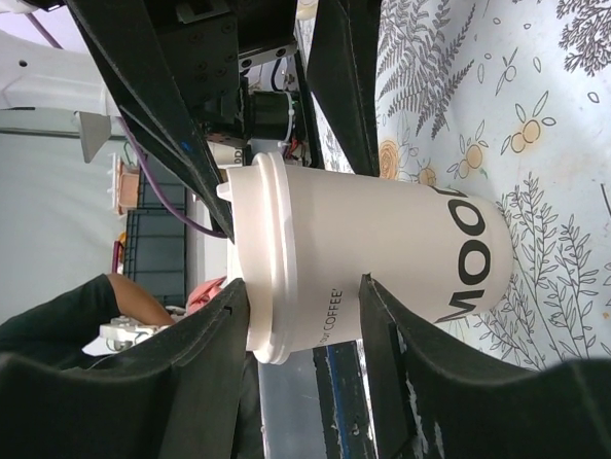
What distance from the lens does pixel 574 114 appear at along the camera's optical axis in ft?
0.494

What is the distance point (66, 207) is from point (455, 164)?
310.9 centimetres

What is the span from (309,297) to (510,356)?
10.5 centimetres

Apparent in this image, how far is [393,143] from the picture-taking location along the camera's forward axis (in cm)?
28.8

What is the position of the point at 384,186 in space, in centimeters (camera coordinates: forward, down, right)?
(17.0, -1.8, 3.3)

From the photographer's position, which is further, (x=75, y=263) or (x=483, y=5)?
(x=75, y=263)

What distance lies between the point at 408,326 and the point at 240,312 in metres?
0.051

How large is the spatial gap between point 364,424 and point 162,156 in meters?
0.270

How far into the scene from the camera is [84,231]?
2760 millimetres

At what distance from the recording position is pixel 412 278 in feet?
0.518

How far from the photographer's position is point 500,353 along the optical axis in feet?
0.611

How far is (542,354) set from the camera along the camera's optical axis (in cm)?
16.3

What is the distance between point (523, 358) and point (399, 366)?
120mm

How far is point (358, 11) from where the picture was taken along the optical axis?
16.4cm

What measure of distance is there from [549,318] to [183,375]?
0.497 ft

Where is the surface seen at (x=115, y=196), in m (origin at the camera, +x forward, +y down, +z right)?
(2.616, -0.215, -1.223)

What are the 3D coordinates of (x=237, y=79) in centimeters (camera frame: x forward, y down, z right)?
(20.6, -7.6, -3.5)

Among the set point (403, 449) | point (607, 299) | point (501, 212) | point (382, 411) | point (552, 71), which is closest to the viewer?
point (403, 449)

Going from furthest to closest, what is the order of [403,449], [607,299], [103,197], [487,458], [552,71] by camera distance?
[103,197]
[552,71]
[607,299]
[403,449]
[487,458]

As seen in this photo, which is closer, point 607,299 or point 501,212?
point 607,299

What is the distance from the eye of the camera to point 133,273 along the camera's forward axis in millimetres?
2406

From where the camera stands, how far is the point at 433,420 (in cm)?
6.1

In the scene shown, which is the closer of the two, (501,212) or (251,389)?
(501,212)
